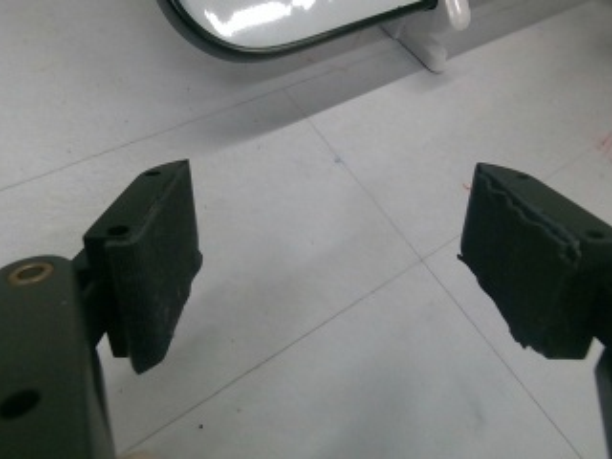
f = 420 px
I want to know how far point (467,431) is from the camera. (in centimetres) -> 12.1 centimetres
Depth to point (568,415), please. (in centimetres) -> 12.8 centimetres
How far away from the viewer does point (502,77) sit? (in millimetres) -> 204 millimetres
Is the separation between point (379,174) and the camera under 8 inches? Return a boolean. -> True
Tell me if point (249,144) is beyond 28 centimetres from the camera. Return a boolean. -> False
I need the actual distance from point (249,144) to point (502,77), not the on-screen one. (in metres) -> 0.133 metres
